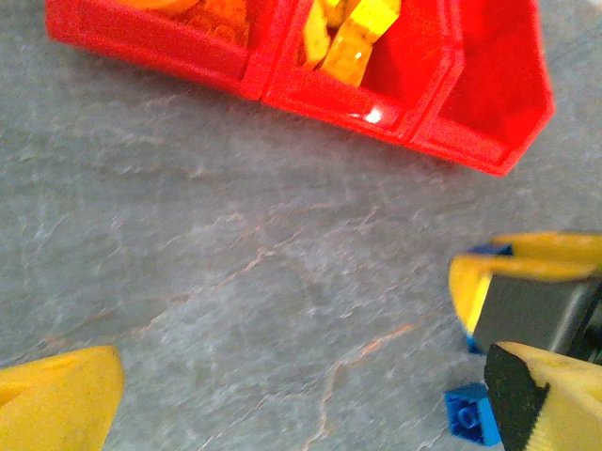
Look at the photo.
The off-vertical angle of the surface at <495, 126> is 5°.
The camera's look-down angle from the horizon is 60°.
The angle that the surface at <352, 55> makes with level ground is 10°.
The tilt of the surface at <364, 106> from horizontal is 47°.
